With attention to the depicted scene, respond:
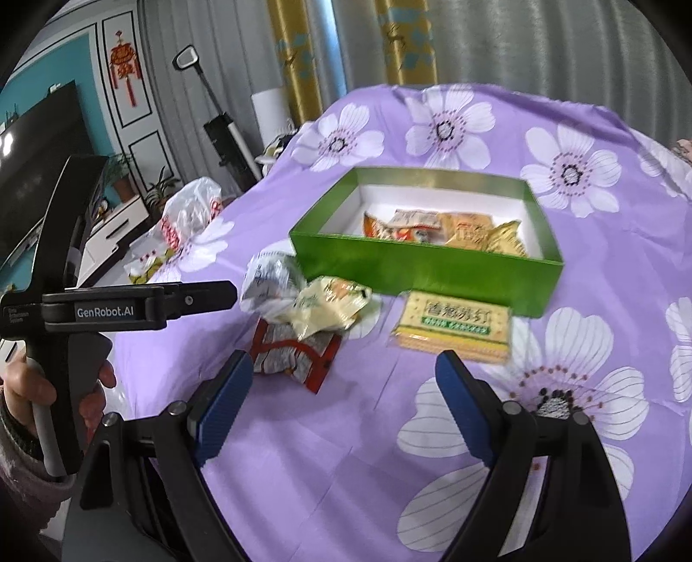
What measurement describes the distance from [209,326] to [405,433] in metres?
0.236

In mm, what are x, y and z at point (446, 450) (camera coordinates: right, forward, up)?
(69, 149, -117)

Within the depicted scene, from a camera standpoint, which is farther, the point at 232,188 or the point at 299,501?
the point at 232,188

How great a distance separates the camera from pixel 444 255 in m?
0.212

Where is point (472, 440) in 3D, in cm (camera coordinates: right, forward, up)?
(4.1, 7.0, -5.2)

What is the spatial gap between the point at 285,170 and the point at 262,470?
1.974ft

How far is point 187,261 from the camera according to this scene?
389mm

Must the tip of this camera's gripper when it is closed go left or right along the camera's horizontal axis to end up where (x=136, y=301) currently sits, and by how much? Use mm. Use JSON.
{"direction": "left", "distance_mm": 99}

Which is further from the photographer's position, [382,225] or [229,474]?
[382,225]

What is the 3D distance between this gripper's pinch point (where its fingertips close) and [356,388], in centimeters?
8.8

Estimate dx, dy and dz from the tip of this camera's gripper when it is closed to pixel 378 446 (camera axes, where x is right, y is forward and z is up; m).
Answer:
(0.020, 0.032, -0.080)

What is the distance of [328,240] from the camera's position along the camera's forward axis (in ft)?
0.826

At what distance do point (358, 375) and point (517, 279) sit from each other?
0.161 meters

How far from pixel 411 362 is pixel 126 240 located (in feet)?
7.168

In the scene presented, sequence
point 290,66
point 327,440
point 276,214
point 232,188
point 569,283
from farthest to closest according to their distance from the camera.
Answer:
point 232,188 > point 290,66 > point 276,214 > point 569,283 > point 327,440

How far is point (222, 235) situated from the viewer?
42.8 centimetres

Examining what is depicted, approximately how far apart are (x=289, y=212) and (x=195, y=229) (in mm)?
514

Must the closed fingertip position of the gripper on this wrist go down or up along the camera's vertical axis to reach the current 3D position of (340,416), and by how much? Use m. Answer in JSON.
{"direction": "down", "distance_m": 0.066}

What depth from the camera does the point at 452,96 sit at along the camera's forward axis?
0.455 m

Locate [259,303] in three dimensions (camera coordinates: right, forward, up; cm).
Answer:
(-10.2, 29.4, -2.4)

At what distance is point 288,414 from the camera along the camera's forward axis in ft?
0.621

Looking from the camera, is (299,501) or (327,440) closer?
(299,501)

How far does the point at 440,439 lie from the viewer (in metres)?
0.156

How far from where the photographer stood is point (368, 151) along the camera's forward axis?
617 mm

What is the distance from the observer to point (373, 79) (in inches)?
33.97

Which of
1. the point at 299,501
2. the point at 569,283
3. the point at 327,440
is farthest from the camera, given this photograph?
the point at 569,283

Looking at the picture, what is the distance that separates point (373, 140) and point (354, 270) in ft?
1.603
